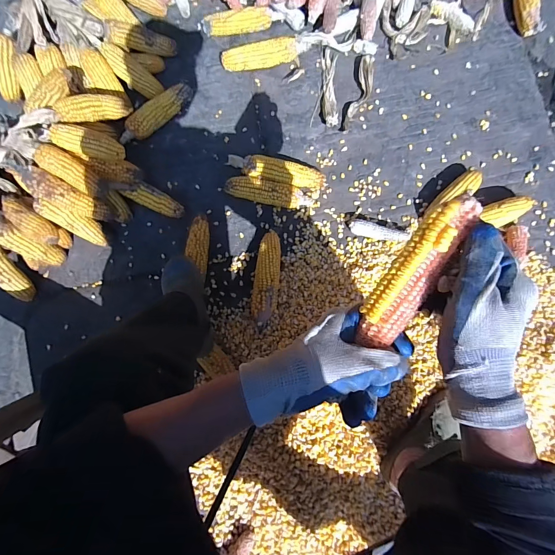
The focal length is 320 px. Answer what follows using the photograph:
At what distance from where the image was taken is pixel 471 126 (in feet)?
2.542

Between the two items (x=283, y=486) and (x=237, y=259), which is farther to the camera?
(x=237, y=259)

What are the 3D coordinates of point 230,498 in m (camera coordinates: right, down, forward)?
(-0.103, 0.481, 0.690)

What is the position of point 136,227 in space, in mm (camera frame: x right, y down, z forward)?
(-362, -128, 816)

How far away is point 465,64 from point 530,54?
15.6 cm

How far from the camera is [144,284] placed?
0.790 m

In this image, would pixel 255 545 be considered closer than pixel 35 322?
Yes

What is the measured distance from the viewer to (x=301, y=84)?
2.742 feet

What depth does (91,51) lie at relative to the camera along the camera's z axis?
0.763 m

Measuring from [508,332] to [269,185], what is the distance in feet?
2.025

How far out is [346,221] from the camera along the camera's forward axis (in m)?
0.766

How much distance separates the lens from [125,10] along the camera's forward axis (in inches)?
32.62

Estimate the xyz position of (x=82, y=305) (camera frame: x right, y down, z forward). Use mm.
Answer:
(-488, 70, 791)

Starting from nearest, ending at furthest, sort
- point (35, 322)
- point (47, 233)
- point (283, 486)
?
point (283, 486) < point (47, 233) < point (35, 322)

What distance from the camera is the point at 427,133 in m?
0.781

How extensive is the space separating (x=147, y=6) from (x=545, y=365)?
1306mm

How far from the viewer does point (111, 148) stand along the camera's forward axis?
2.228 ft

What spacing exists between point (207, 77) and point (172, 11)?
0.242m

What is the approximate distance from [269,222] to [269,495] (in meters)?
0.597

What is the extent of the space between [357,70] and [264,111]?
25.8cm

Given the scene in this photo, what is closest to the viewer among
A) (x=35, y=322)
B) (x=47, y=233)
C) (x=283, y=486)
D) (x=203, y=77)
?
(x=283, y=486)

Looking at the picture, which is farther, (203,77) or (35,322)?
(203,77)

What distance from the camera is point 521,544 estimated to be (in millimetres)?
195
